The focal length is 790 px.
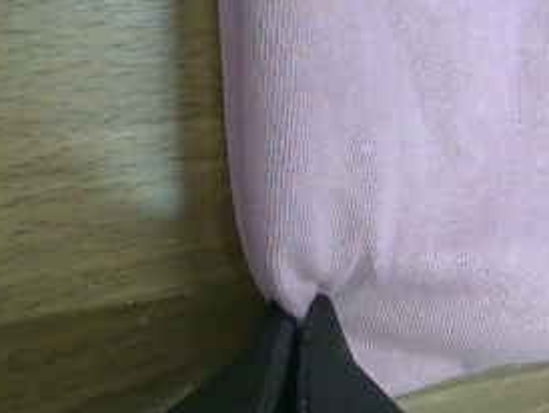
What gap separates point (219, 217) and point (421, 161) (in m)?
0.039

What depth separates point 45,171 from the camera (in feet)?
0.410

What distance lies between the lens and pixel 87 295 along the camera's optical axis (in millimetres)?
133

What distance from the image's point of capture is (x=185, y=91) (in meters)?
0.133

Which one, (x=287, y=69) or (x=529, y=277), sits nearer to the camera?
(x=287, y=69)

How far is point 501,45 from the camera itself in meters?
0.151

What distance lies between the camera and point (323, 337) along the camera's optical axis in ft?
0.389

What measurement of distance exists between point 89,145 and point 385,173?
0.052 metres

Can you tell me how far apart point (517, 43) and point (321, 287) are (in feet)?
0.205

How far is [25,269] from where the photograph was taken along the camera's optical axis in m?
0.127

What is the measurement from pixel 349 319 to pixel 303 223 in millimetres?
26

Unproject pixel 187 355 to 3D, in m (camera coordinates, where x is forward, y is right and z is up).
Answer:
(0.145, -0.016, -0.027)

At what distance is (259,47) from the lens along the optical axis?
0.419 feet

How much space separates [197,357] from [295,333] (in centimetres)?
2.8

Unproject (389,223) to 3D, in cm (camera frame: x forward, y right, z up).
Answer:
(14.4, 2.1, -0.3)

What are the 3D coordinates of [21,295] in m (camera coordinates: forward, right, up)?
(0.128, -0.040, -0.014)

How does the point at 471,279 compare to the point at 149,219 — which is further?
the point at 471,279

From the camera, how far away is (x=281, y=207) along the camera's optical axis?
0.133 m

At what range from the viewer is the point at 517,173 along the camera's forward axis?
0.158 metres

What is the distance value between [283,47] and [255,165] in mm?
20
